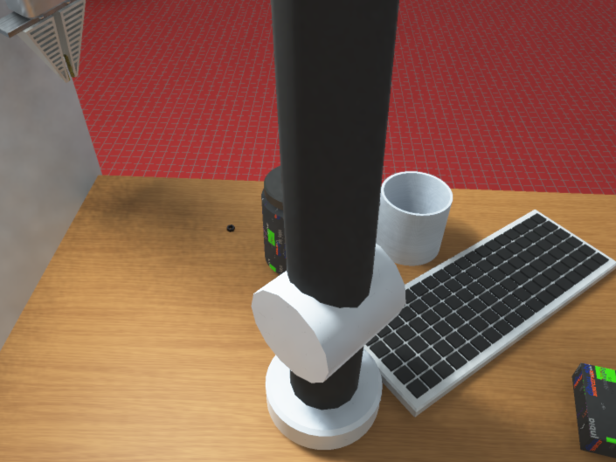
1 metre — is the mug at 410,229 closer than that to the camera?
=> Yes
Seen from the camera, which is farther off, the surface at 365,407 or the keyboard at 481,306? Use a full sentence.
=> Comparing how far the surface at 365,407 and the keyboard at 481,306 are from the camera, the farther is the keyboard at 481,306.
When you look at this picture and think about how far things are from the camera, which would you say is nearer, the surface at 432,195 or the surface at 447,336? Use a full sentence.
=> Between the surface at 432,195 and the surface at 447,336, the one closer to the camera is the surface at 447,336.
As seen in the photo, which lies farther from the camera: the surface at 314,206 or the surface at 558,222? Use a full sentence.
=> Between the surface at 558,222 and the surface at 314,206, the one that lies farther from the camera is the surface at 558,222.
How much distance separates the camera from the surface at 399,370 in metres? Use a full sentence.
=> Relative to the camera, the surface at 399,370 sits at a depth of 0.532 metres.
